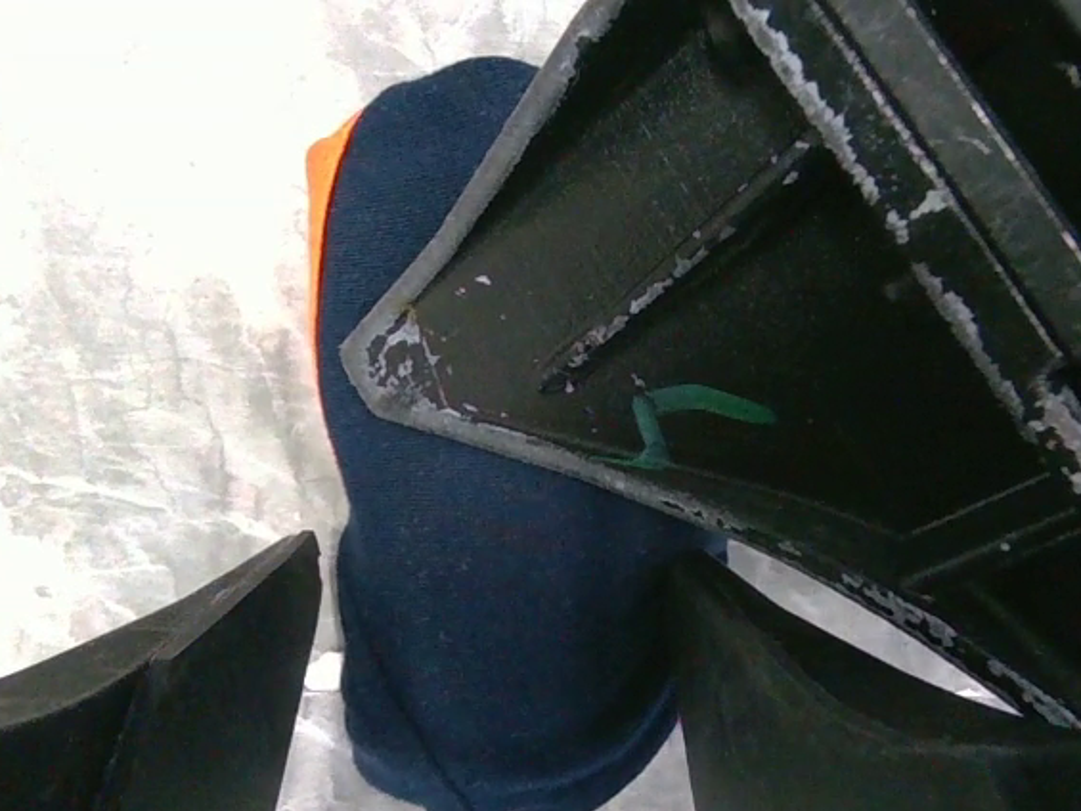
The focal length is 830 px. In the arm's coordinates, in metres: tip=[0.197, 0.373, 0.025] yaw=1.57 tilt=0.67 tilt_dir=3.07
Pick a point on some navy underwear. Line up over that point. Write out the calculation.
Navy underwear: at (513, 764)
Where the gripper would land: (486, 559)
Offset right in the image ≈ 0.004 m
Offset up in the image ≈ -0.021 m
Image right, in the arm's axes = (cos(yaw), sin(yaw)) = (cos(1.57), sin(1.57)) = (0.001, 1.000)
Image up, in the arm's axes = (-sin(yaw), cos(yaw)) = (-1.000, 0.001)
Move = offset right × image right + offset up × image up = 0.004 × (0.001, 1.000) + (-0.021) × (-1.000, 0.001) = (0.021, 0.004) m
Goal = tip + move = (0.197, 0.373) + (0.021, 0.004) = (0.218, 0.377) m
Distance to move = √(0.021² + 0.004²) = 0.021 m
Lined up before the move (within 0.02 m)? 0.021 ≥ 0.02, so no
